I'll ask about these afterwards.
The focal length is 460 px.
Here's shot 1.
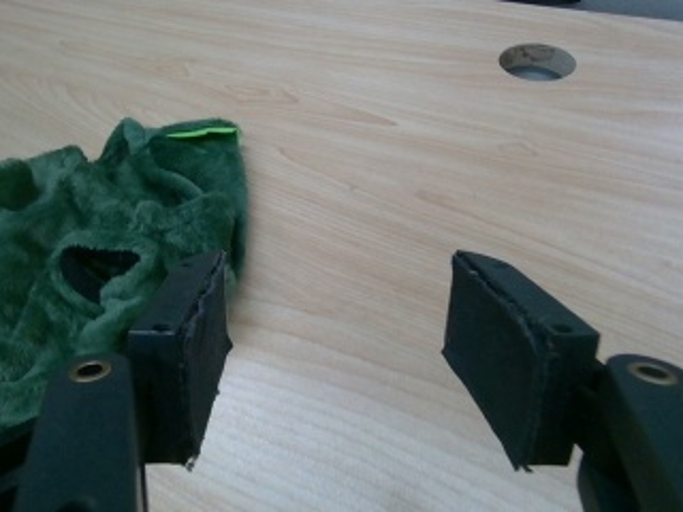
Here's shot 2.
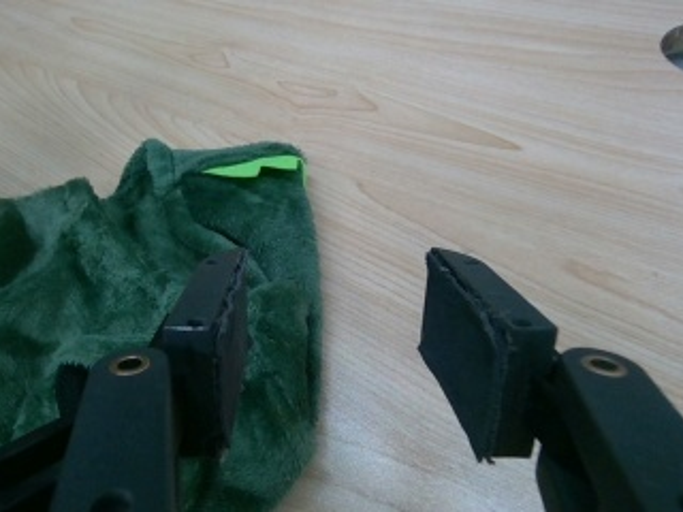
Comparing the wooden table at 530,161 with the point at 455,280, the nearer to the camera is the point at 455,280.
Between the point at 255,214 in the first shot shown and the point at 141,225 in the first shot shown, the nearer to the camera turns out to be the point at 141,225 in the first shot shown.
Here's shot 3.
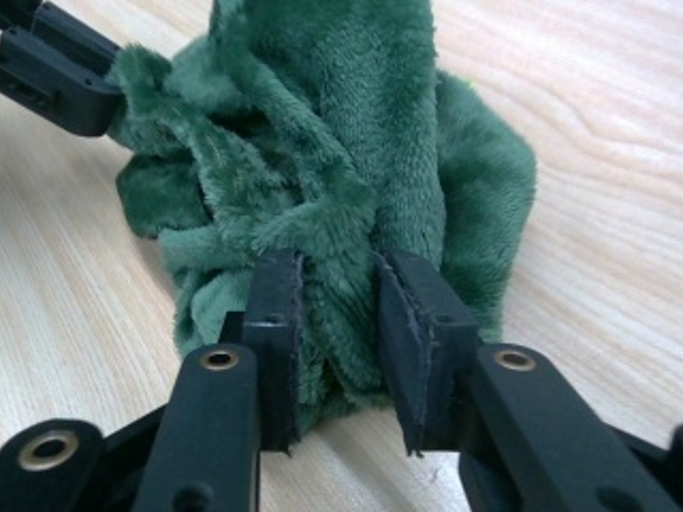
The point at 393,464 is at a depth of thirteen centimetres.
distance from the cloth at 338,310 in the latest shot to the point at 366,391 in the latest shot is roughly two centimetres
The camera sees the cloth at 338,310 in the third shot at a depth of ten centimetres.
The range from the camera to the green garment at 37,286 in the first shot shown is twenty centimetres.
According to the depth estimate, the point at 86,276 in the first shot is twenty centimetres from the camera.
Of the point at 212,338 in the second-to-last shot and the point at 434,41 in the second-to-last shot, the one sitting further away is the point at 434,41 in the second-to-last shot.
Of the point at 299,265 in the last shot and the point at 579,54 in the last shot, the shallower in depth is the point at 299,265 in the last shot.
